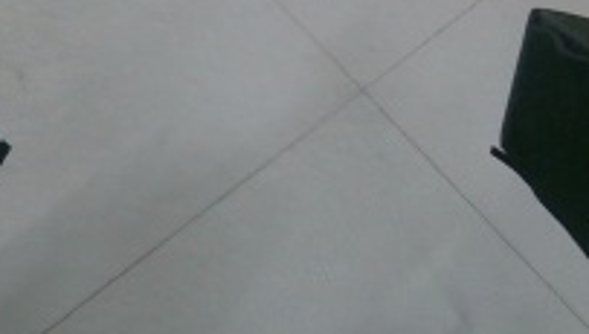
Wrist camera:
Distance of the surface at x=323, y=10 relative to the surface at x=459, y=132 (meters)?

0.044m

Depth to the surface at x=323, y=10, please. I need it in meters.

0.157m

Estimate depth: the surface at x=91, y=184. I need it in meters.

0.130m

